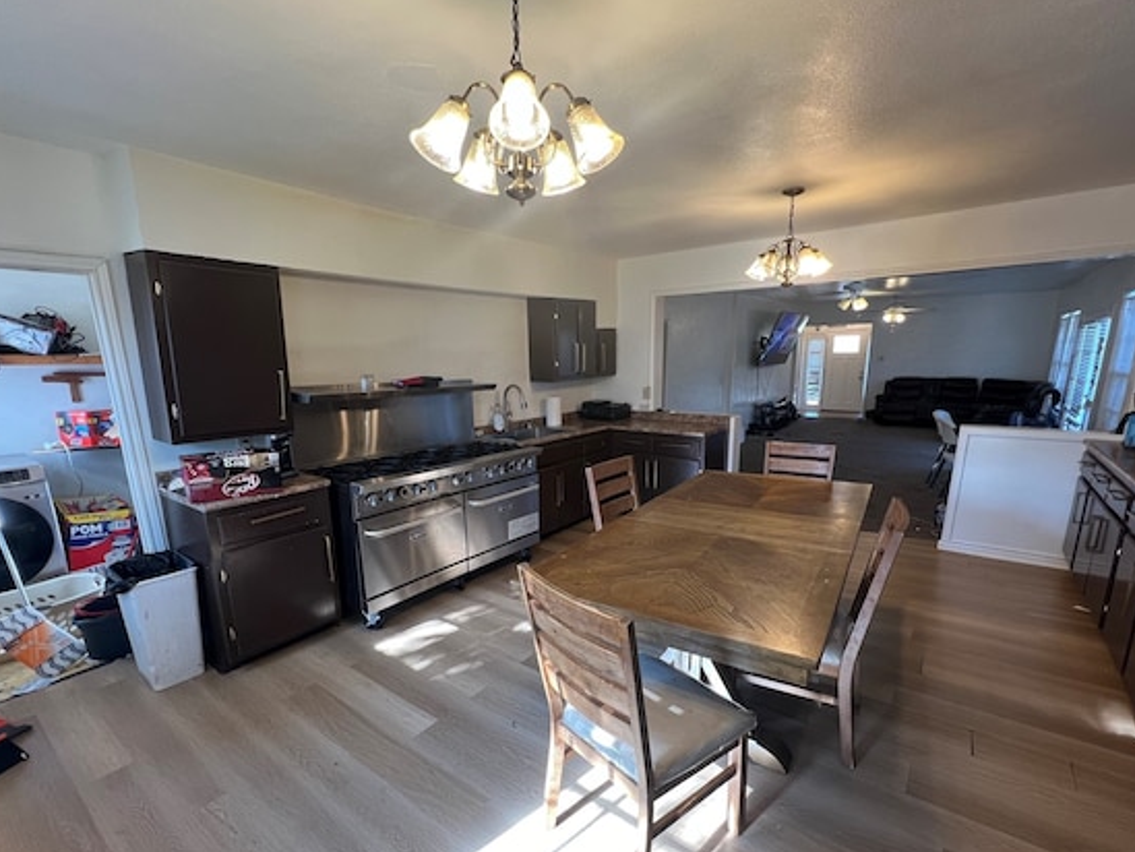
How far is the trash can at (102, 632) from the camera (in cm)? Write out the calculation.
Opposite edges: (91, 598), (111, 662)
Actual size ≈ 33.0 cm
Apparent size = √((111 − 91)² + (662 − 598)²) = 67 px
Focal length ≈ 520 px
Depth = focal length × actual size / apparent size = 520 × 33.0 / 67 = 256.1 cm
